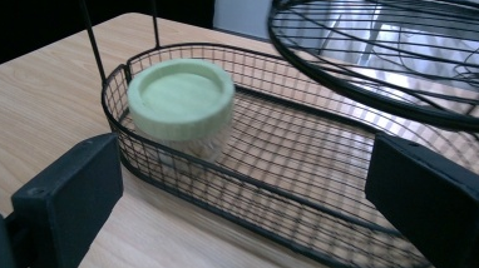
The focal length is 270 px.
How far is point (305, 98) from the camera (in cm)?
33.0
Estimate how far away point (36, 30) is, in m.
0.752
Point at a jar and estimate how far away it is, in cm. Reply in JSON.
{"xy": [181, 90], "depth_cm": 21.3}
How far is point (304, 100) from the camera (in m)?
0.327
